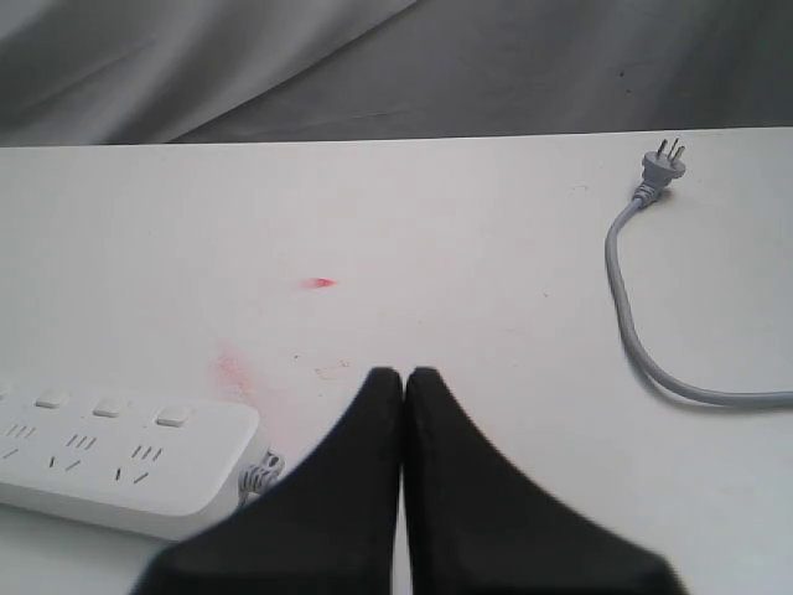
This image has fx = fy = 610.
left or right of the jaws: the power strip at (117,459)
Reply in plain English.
Relative to the gripper, the power strip at (117,459) is on the left.

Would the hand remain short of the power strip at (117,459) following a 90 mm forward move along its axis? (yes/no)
Yes

